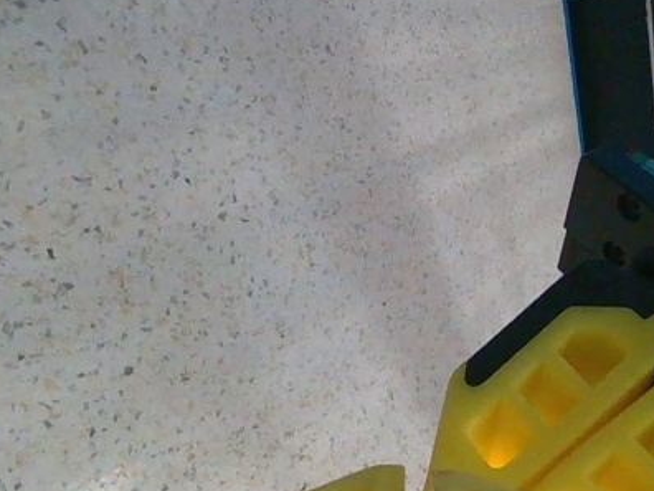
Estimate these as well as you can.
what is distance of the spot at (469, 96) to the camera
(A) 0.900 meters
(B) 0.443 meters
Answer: B
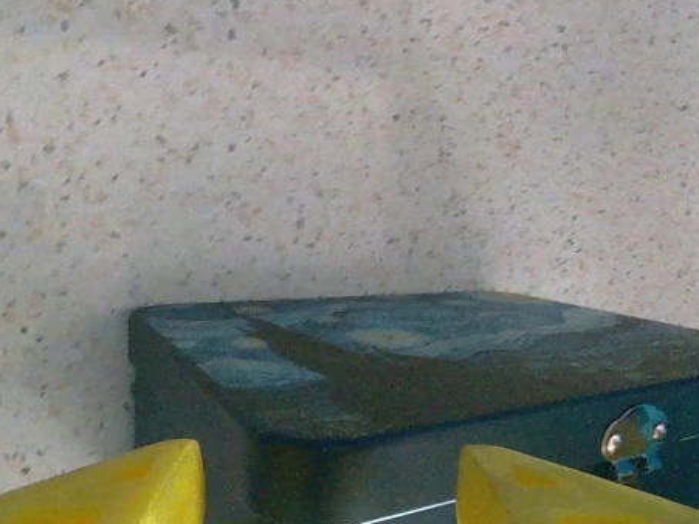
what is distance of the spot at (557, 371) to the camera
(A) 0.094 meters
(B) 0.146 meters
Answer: B
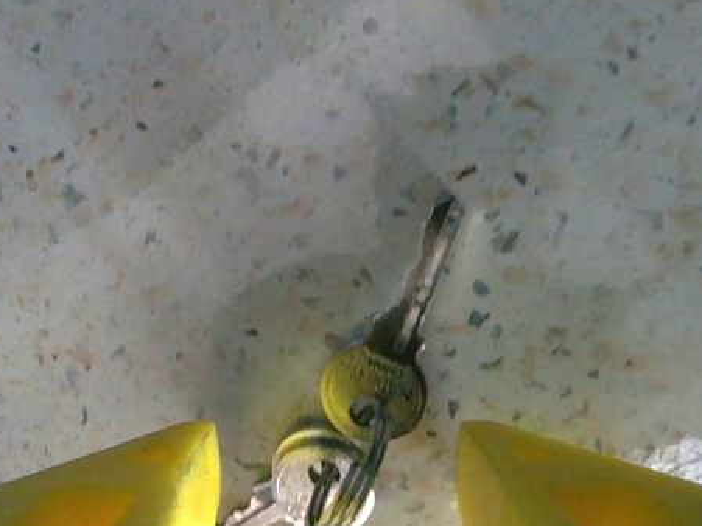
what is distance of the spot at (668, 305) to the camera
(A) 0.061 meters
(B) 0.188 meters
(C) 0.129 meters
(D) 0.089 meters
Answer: D
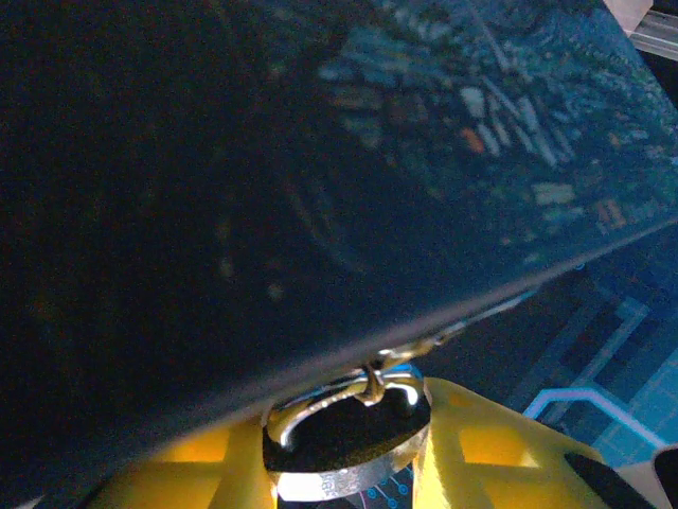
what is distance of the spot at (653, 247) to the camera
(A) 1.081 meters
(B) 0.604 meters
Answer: B
